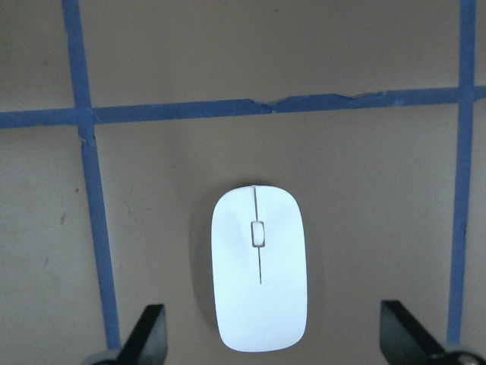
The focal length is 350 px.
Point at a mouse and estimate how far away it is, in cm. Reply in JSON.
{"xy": [257, 227], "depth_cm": 21.2}
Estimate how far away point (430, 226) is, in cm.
23.6
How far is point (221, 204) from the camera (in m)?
0.216
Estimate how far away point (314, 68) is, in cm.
21.6
